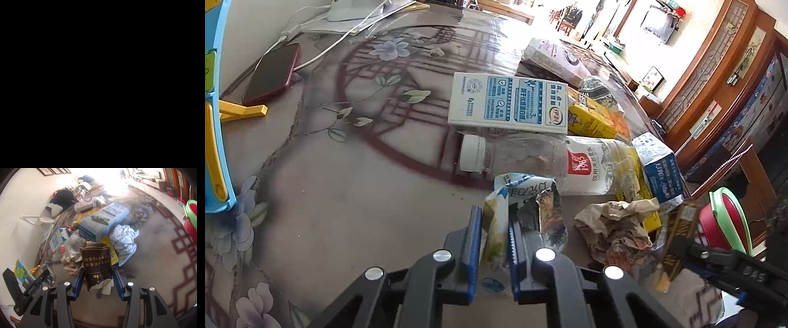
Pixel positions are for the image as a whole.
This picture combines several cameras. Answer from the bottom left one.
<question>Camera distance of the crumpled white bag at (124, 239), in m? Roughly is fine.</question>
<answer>It's 0.12 meters away.</answer>
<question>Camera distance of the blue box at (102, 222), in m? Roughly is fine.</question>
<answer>It's 0.14 meters away.</answer>
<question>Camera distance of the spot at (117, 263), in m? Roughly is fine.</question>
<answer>It's 0.16 meters away.</answer>
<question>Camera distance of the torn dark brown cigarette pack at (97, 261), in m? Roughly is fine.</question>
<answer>It's 0.11 meters away.</answer>
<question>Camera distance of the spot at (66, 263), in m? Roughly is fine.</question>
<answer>It's 0.15 meters away.</answer>
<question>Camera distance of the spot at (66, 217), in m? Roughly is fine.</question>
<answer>It's 0.50 meters away.</answer>
